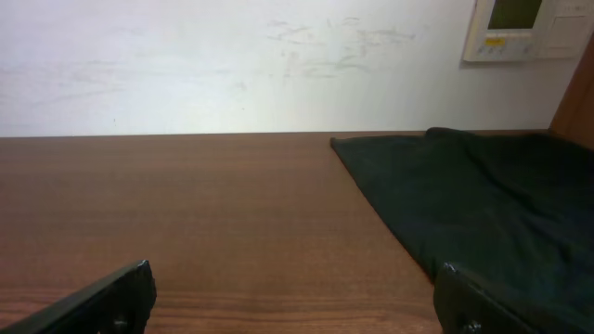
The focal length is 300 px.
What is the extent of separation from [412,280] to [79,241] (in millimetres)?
377

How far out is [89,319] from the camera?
66 mm

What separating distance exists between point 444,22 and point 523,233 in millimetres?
386

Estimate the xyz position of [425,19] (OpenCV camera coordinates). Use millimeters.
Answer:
(235, -263, 535)

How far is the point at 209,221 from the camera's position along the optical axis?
1.258 ft

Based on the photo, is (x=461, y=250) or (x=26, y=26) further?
(x=26, y=26)

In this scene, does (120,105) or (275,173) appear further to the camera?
(120,105)

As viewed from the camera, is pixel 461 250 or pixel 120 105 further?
pixel 120 105

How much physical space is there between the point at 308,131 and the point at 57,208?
1.446 feet

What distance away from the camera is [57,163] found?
1.721 feet

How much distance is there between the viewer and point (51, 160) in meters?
0.535

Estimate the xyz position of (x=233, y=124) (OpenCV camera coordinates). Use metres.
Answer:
(-0.125, -0.085, 0.621)

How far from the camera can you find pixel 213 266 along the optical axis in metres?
0.319

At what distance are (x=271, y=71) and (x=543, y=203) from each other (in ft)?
1.556

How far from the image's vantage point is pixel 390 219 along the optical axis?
1.246 ft

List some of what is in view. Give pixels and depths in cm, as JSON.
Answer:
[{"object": "pale wall panel", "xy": [524, 29], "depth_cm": 54.5}]

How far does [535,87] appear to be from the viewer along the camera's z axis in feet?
1.977

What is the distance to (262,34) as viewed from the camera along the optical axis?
539 mm
